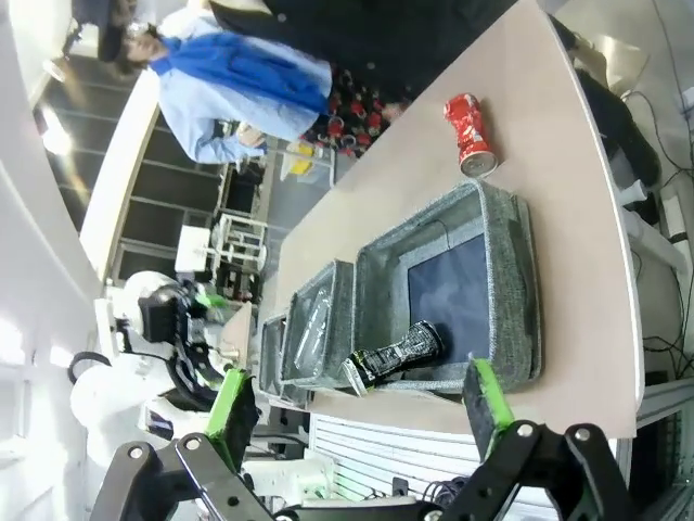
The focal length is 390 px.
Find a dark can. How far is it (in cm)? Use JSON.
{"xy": [396, 352], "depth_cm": 49.7}
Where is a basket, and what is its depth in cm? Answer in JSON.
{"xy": [510, 281], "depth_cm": 37.6}
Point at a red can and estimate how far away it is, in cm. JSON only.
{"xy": [468, 132], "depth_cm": 49.5}
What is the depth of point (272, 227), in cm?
526.2
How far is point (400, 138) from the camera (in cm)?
74.8
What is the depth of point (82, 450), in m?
4.188
